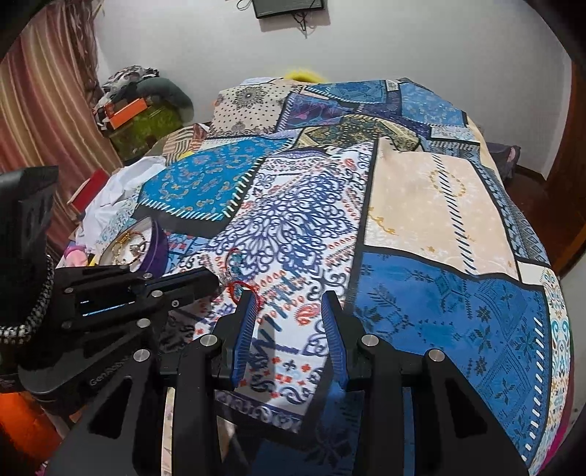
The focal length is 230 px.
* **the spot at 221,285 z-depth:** 0.165 m
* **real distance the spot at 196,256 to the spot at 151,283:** 0.061 m
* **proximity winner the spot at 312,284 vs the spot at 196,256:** the spot at 312,284
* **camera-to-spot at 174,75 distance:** 1.231 m
